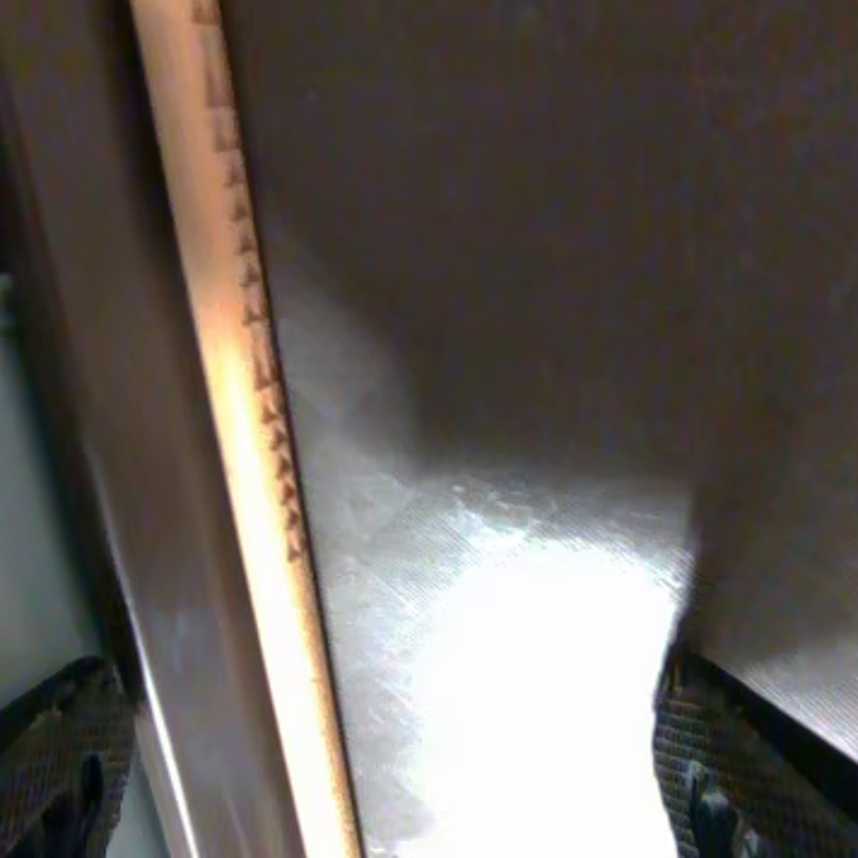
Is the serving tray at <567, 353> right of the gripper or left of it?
right
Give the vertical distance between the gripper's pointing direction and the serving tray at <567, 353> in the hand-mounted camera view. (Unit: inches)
1.7 inches up
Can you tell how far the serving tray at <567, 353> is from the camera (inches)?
3.2 inches
